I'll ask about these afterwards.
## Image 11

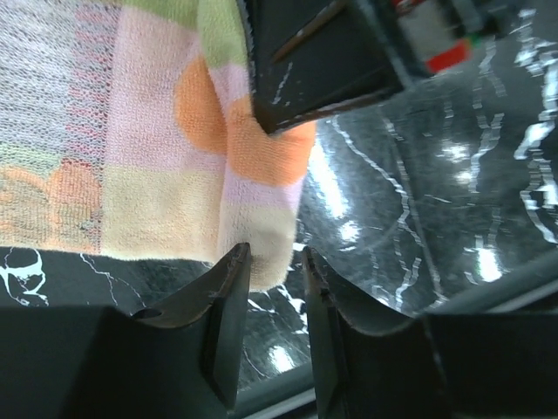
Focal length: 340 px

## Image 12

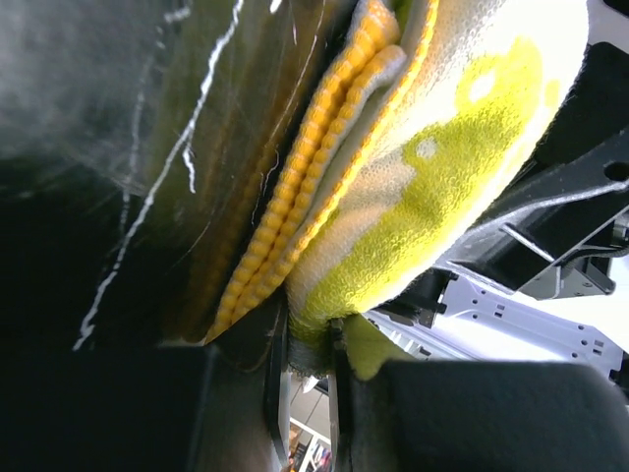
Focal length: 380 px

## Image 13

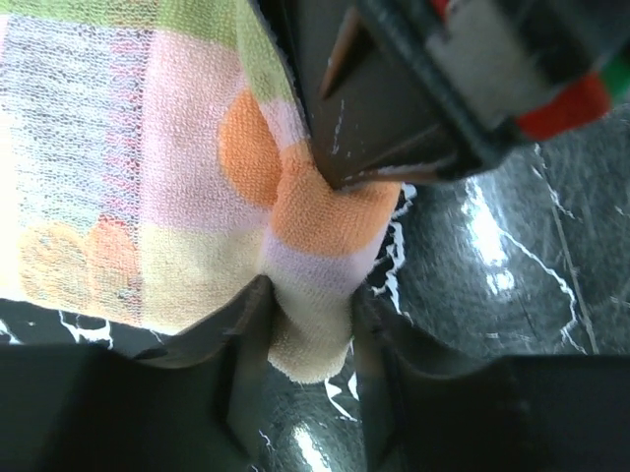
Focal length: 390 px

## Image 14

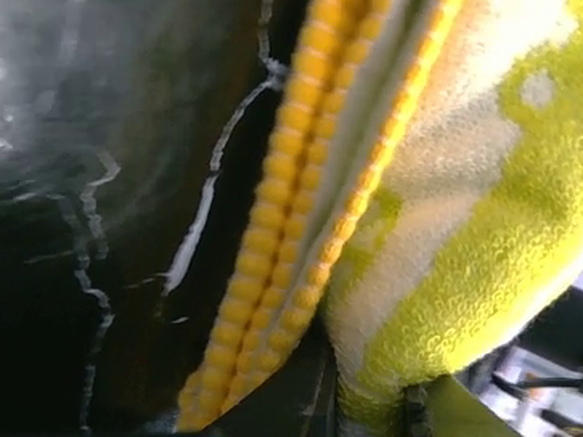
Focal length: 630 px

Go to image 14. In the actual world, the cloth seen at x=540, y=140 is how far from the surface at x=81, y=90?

Measured in 3D, the distance from the cloth seen at x=540, y=140 to the surface at x=81, y=90 is 69 millimetres.

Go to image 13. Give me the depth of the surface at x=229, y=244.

Relative to the camera, the surface at x=229, y=244 sits at a depth of 136 millimetres.

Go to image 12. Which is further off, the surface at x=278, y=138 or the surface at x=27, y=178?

Comparing the surface at x=27, y=178 and the surface at x=278, y=138, the more distant object is the surface at x=278, y=138.

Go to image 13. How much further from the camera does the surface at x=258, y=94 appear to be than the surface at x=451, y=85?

Subtracting the depth of the surface at x=451, y=85 from that of the surface at x=258, y=94 gives 80 millimetres.

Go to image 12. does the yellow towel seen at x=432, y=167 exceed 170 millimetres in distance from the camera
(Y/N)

N.

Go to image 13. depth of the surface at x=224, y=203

Relative to the camera, the surface at x=224, y=203 sits at a depth of 130 millimetres.

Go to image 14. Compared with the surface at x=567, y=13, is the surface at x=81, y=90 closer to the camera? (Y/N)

Y.

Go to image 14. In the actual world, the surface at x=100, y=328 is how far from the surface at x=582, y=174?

The actual distance between the surface at x=100, y=328 and the surface at x=582, y=174 is close to 79 millimetres.

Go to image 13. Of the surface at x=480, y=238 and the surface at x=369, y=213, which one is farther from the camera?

From the camera's viewpoint, the farther of the surface at x=369, y=213 and the surface at x=480, y=238 is the surface at x=480, y=238.

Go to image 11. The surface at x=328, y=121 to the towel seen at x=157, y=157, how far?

Measured in 3D, the distance from the surface at x=328, y=121 to the towel seen at x=157, y=157 is 83 millimetres.

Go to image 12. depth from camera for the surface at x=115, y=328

The surface at x=115, y=328 is at a depth of 64 millimetres.

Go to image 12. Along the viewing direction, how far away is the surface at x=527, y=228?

The camera sees the surface at x=527, y=228 at a depth of 162 millimetres.

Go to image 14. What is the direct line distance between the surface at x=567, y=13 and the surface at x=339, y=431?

The 3D distance between the surface at x=567, y=13 and the surface at x=339, y=431 comes to 83 millimetres.

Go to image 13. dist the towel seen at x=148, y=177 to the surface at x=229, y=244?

The towel seen at x=148, y=177 and the surface at x=229, y=244 are 36 millimetres apart.

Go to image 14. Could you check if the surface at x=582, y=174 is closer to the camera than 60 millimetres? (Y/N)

N.

